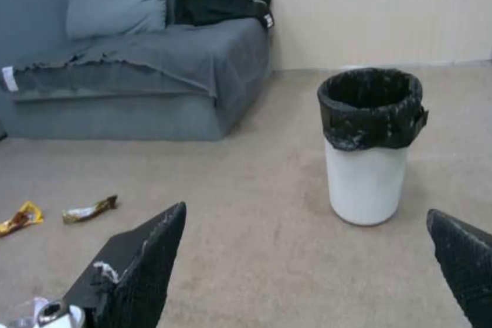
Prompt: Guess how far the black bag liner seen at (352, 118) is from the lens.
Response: 63.8 centimeters

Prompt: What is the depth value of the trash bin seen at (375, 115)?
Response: 61.3 centimeters

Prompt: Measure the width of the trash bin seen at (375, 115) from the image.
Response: 20.6 centimeters

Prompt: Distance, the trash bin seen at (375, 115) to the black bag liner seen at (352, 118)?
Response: 5.0 centimeters

